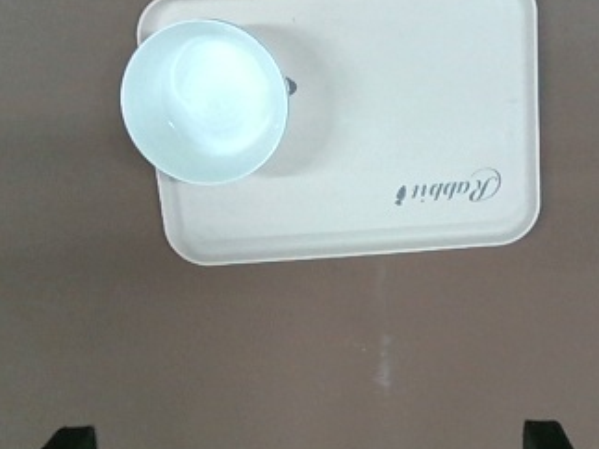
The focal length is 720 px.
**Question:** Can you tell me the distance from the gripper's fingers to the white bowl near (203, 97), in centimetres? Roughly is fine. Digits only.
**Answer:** 42

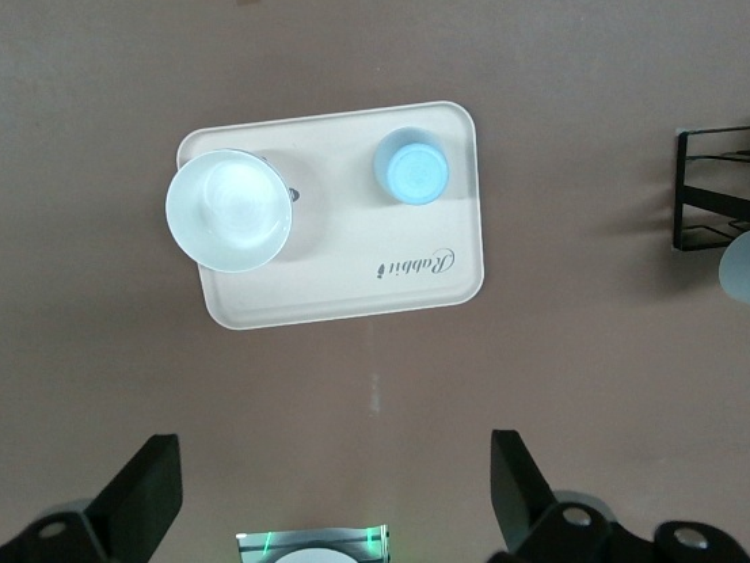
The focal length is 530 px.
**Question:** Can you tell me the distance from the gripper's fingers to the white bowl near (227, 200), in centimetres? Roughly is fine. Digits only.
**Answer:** 41

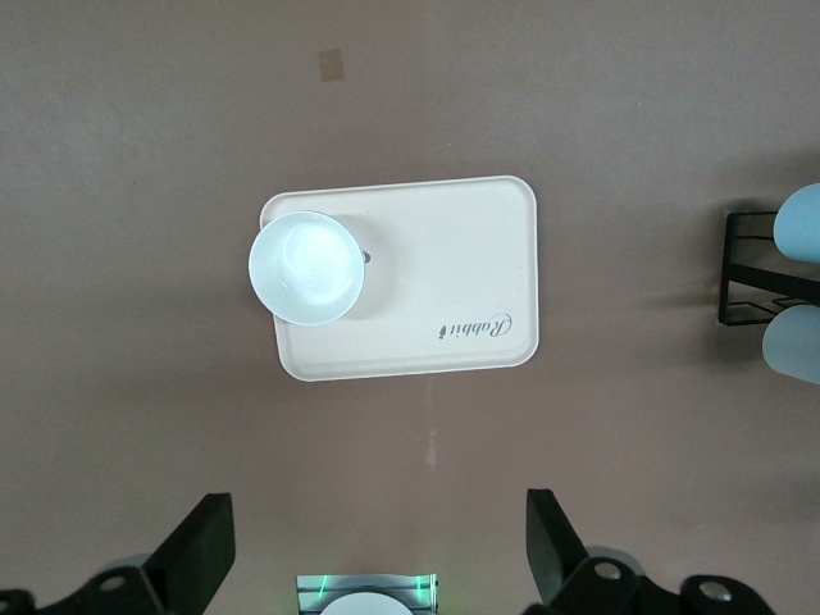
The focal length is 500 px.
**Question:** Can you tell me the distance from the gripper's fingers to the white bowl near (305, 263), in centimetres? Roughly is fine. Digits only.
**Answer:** 42

